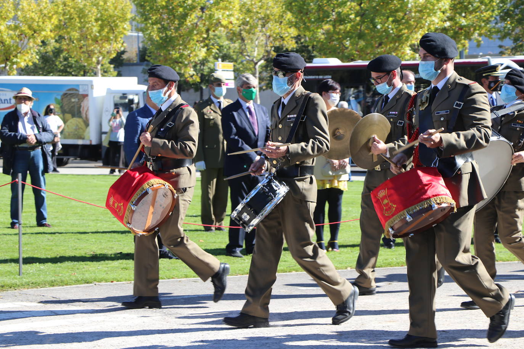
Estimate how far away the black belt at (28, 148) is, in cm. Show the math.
Edges: (15, 148), (40, 148)
Actual span: about 35.2 cm
Apparent span = 40 - 15 = 25 px
Focal length: about 1490 px
Distance = focal length * actual span / apparent span = 1490 * 35.2 / 25 = 2097.9 cm
